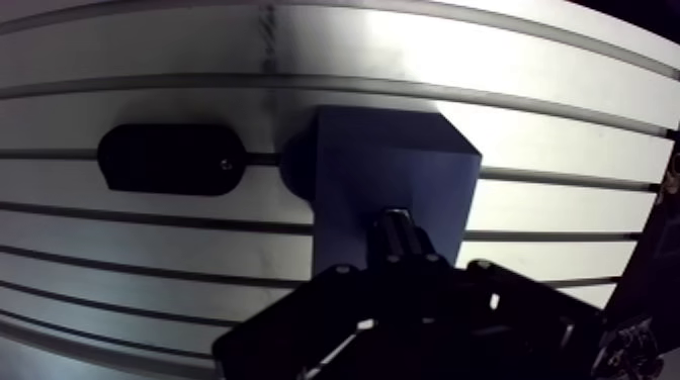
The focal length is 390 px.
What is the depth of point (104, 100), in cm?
22.1
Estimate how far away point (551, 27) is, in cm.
20.2
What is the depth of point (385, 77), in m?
0.216
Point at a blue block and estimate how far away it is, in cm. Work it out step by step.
Pixel: (406, 167)
Edges: (316, 189), (473, 193)
Span in the image = √((473 − 316)² + (193 − 189)²) = 157 px
Real span ≈ 7.3 cm
Distance = focal length × real span ÷ span in the image = 390 × 7.3 ÷ 157 = 18.1 cm
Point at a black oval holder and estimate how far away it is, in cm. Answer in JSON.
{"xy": [168, 160], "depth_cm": 22.5}
